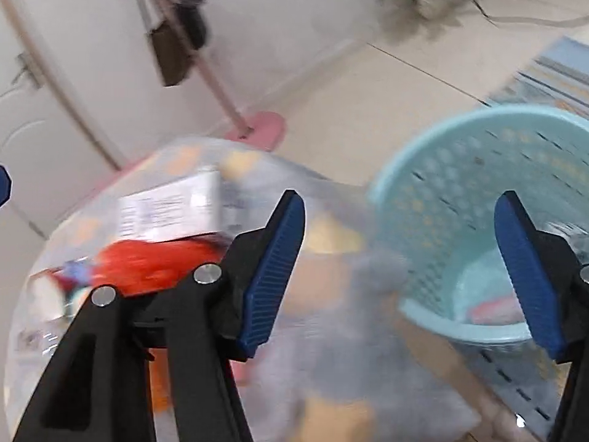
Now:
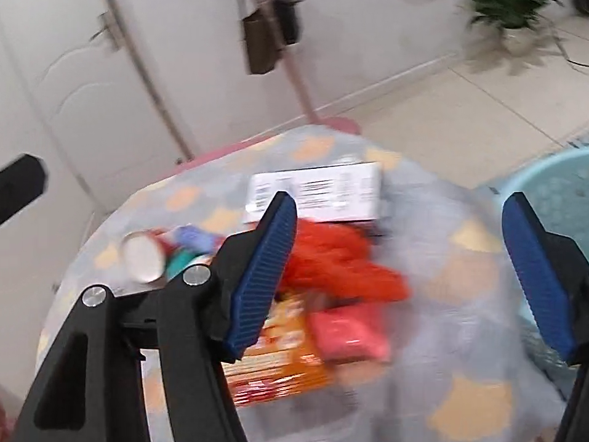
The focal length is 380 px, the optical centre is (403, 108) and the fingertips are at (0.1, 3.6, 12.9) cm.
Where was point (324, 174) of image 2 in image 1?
[174, 189]
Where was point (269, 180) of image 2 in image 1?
[132, 203]
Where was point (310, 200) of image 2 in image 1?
[164, 218]
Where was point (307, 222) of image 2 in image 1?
[145, 244]
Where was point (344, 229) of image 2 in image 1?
[184, 246]
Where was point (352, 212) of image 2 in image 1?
[195, 227]
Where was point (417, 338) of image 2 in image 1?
[268, 354]
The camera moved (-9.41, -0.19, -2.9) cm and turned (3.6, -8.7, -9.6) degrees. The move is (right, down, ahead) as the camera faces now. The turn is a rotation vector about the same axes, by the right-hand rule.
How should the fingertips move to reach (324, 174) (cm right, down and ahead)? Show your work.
Same point in image 1: (174, 189)
Lens distortion: too large to triangulate
Depth ≈ 33.2 cm
Right of the camera ≈ -7.1 cm
Down from the camera ≈ 5.9 cm
Offset = (right, down, depth) - fingertips = (-7.1, 5.9, 33.2) - (0.1, 3.6, 12.9) = (-7.2, 2.3, 20.3) cm
Is that point where the fingertips would close? no
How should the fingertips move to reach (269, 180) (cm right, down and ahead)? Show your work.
Same point in image 1: (132, 203)
Lens distortion: too large to triangulate
Depth ≈ 34.4 cm
Right of the camera ≈ -12.9 cm
Down from the camera ≈ 6.9 cm
Offset = (right, down, depth) - fingertips = (-12.9, 6.9, 34.4) - (0.1, 3.6, 12.9) = (-13.0, 3.3, 21.5) cm
Is that point where the fingertips would close? no
